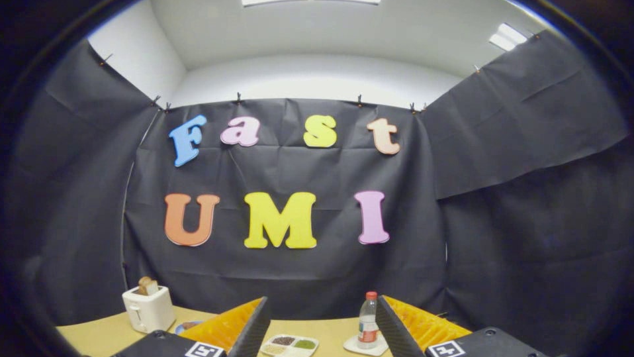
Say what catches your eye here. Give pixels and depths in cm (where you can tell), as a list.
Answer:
- white divided dish (289, 347): 43.6 cm
- white toaster (148, 309)
- plastic bottle (368, 320): 45.1 cm

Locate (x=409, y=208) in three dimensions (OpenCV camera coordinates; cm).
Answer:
(50.4, 17.6, 108.0)

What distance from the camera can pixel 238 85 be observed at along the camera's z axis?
218.0 centimetres

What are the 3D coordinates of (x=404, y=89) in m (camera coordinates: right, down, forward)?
(1.024, -1.285, 2.242)

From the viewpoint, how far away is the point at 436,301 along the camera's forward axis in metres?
0.833

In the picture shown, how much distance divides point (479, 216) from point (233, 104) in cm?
167.6

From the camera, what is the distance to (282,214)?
103.6 centimetres

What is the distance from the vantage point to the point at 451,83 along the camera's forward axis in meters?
2.457

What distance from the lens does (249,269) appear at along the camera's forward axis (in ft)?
2.936

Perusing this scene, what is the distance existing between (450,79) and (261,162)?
3.245 metres

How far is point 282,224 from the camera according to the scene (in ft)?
3.320

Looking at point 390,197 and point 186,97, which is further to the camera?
point 186,97

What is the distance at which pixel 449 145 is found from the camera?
3.631ft

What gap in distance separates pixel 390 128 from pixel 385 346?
1.373m

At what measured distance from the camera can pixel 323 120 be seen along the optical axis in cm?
132.7

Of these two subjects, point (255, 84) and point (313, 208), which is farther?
point (255, 84)

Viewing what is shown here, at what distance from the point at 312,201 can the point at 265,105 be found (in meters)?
0.819

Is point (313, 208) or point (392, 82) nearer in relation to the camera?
point (313, 208)
